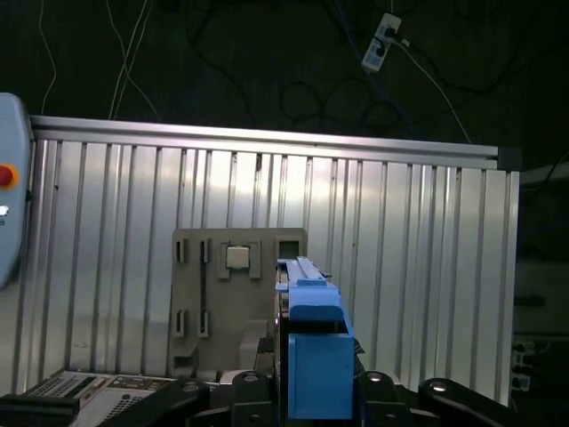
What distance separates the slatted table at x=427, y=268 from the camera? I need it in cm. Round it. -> Approximately 55 centimeters
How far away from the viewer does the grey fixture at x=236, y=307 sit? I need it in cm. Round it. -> Approximately 54 centimeters
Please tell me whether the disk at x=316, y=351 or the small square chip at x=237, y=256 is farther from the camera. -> The small square chip
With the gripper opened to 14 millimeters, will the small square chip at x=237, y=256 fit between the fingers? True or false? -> False
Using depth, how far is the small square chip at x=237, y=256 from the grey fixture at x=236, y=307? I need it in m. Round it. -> Approximately 0.08 meters
